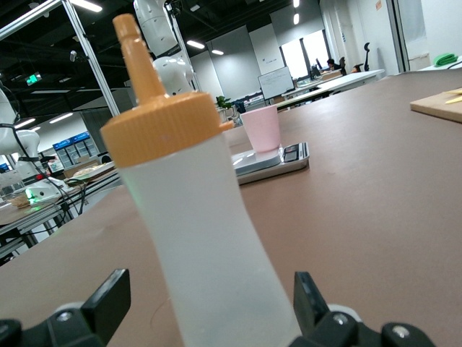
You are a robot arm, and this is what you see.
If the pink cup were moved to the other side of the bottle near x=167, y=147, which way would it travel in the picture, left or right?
Left
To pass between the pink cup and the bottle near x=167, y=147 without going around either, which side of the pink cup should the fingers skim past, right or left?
Left
